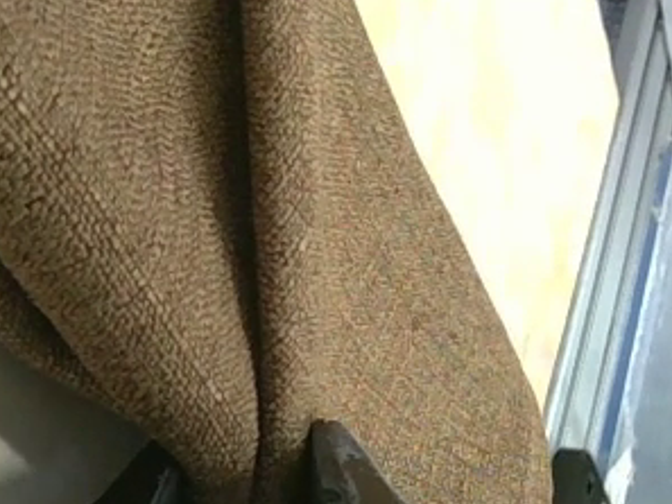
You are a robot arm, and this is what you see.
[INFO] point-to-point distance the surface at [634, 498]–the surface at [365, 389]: 284 millimeters.
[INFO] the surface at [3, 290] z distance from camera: 109 millimeters.
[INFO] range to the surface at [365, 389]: 170 millimeters.
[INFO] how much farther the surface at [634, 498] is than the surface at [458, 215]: 163 millimeters.
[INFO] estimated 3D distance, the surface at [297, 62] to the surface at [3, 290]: 58 millimeters.
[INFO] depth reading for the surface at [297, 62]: 145 millimeters.
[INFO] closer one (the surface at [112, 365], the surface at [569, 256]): The surface at [112, 365].
